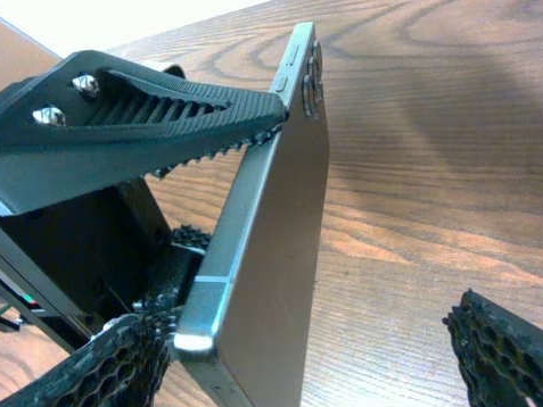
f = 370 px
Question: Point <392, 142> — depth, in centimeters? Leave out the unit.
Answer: 34.6

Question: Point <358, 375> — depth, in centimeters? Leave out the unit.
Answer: 29.1

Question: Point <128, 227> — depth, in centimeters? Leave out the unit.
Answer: 16.5

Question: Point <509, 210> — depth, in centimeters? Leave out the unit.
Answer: 27.1

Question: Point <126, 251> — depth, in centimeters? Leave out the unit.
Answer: 16.3

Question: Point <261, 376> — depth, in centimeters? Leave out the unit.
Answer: 8.9

